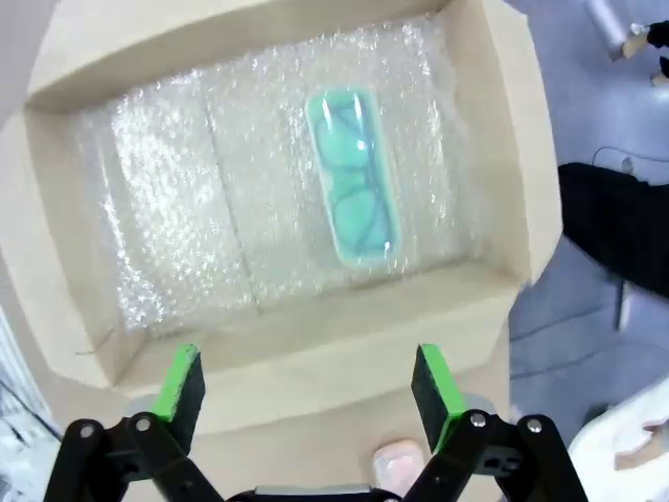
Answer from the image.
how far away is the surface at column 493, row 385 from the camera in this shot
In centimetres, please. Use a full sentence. In this image, the depth of the surface at column 493, row 385 is roughly 43.3 centimetres.
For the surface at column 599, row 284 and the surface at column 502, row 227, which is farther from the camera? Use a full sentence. For the surface at column 599, row 284 versus the surface at column 502, row 227, the deeper object is the surface at column 599, row 284.
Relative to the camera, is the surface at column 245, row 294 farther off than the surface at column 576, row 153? no
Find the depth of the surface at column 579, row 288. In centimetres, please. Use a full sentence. Along the camera's viewing axis, the surface at column 579, row 288 is 146.2 centimetres out.
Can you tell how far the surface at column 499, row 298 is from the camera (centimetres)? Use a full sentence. The surface at column 499, row 298 lies at roughly 28.7 centimetres from the camera.
